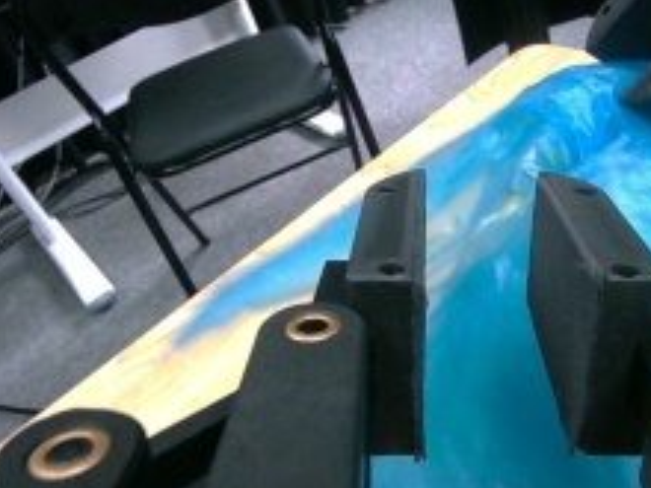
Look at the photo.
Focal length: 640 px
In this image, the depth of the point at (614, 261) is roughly 0.074 m.
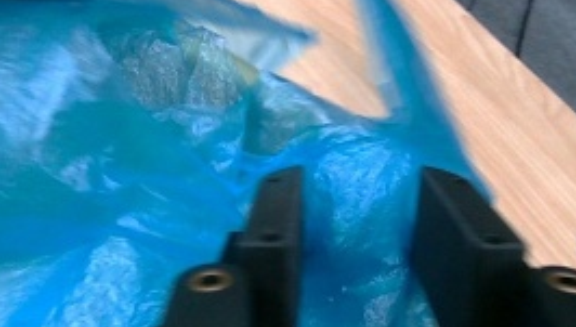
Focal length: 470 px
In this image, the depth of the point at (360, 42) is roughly 0.412 m.
